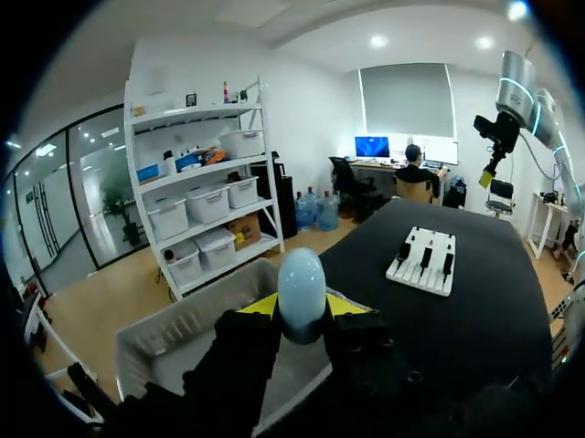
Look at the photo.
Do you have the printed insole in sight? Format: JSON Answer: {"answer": false}
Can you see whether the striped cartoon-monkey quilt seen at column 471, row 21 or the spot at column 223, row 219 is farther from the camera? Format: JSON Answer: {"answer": null}
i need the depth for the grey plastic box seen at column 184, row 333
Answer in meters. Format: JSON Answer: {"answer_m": 0.26}
